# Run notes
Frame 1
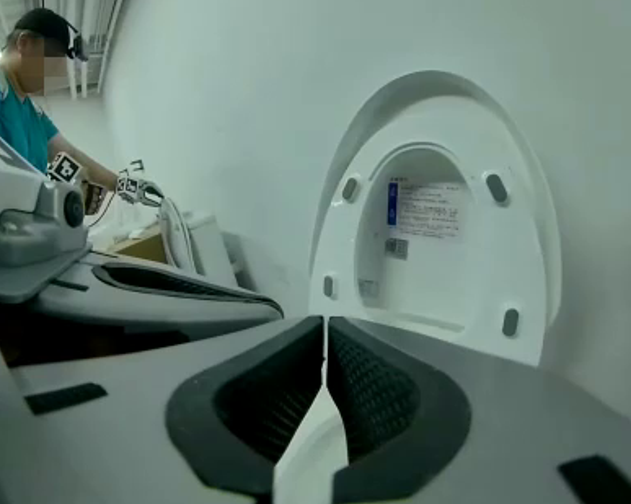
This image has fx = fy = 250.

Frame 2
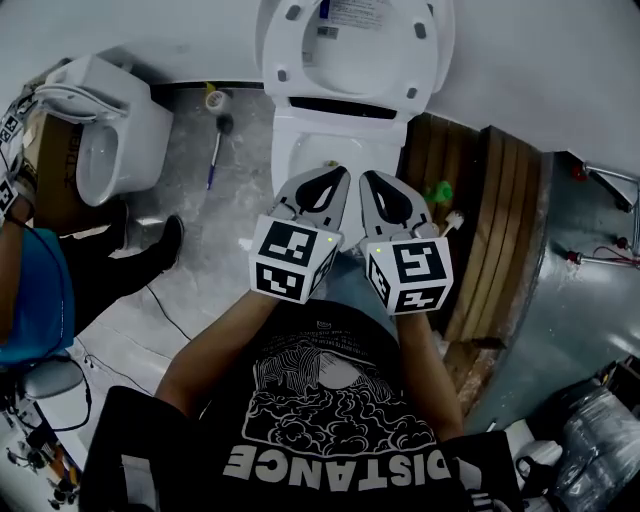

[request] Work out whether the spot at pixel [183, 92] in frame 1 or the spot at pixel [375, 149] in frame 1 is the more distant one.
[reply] the spot at pixel [183, 92] in frame 1
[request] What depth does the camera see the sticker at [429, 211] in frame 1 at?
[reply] around 40.0 cm
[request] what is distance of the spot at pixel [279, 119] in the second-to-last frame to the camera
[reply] around 65.0 cm
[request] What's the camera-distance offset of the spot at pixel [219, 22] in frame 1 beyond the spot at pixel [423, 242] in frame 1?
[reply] around 22.4 cm
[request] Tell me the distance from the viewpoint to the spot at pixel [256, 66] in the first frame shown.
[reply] around 62.0 cm
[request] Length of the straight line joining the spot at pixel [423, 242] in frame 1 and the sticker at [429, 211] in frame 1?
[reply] around 5.8 cm
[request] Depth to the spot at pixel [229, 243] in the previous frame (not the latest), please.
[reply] around 116.8 cm
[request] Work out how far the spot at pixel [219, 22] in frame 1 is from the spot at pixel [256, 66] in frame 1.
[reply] around 32.7 cm
